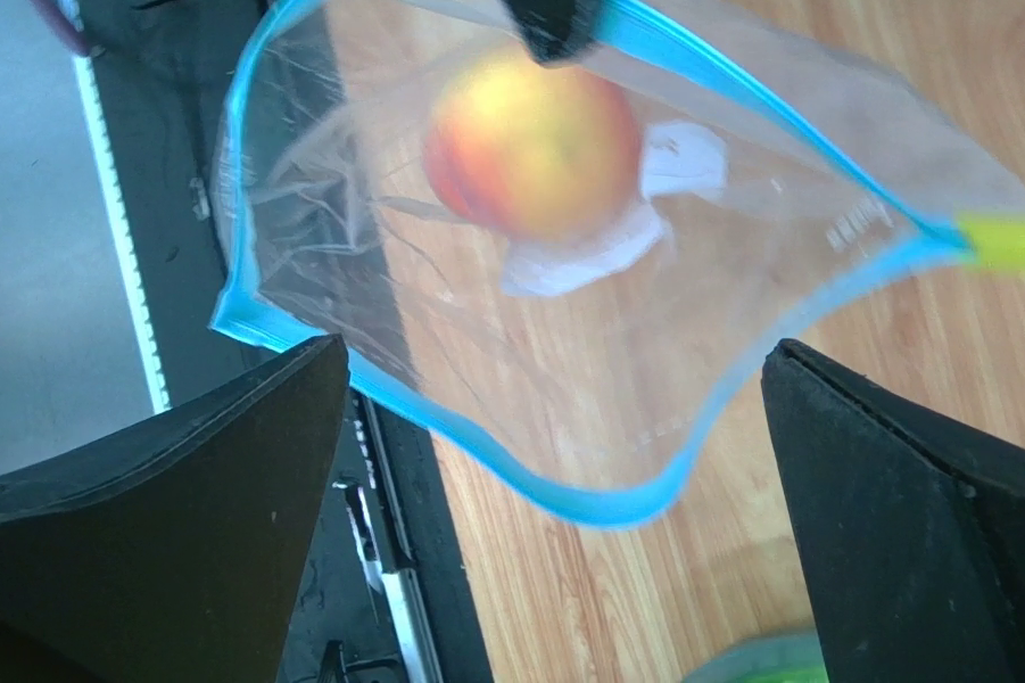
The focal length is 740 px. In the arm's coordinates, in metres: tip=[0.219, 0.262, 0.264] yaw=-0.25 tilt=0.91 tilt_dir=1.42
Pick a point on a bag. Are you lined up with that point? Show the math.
Bag: at (701, 246)
Where the gripper would land if lowered vertically: (621, 312)
Offset right in the image: about 0.044 m
Offset up in the image: about 0.035 m
Image right, in the arm's axes = (cos(yaw), sin(yaw)) = (cos(-0.25), sin(-0.25)) = (0.969, -0.247)
Image up, in the arm's axes = (-sin(yaw), cos(yaw)) = (0.247, 0.969)
Move = offset right * image right + offset up * image up = 0.044 * (0.969, -0.247) + 0.035 * (0.247, 0.969) = (0.051, 0.023) m
New position = tip + move = (0.219, 0.262) + (0.051, 0.023) = (0.270, 0.285) m
Distance to move = sqrt(0.051^2 + 0.023^2) = 0.056 m
Lined up (within 0.02 m)? 0.056 >= 0.02, so no
